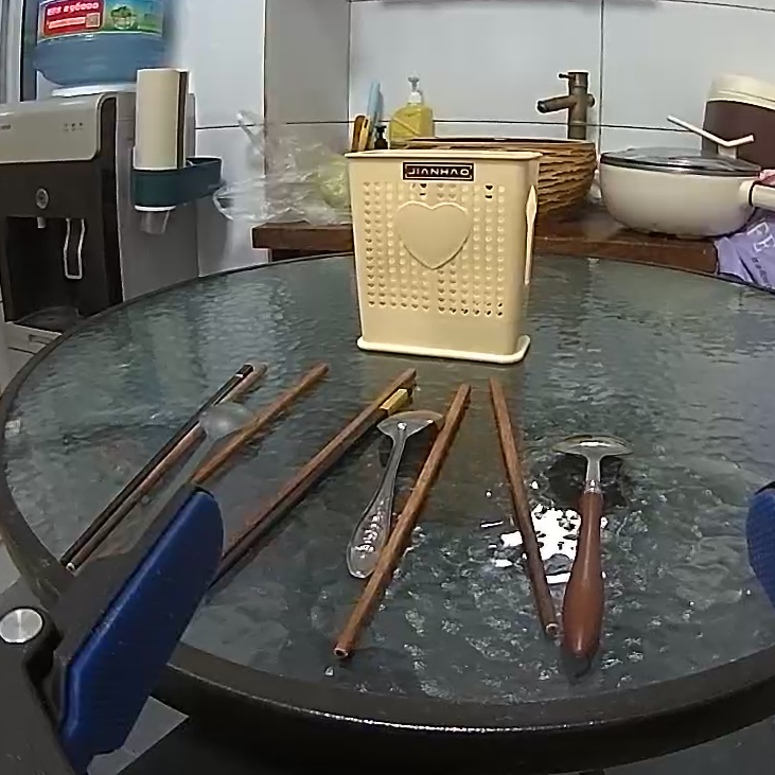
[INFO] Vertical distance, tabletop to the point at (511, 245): 0.092 meters
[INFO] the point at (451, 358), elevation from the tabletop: 0.000 meters
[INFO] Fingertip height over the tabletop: 0.110 meters
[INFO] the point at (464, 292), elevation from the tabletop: 0.055 meters
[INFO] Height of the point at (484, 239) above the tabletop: 0.096 meters
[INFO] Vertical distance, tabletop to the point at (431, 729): 0.000 meters
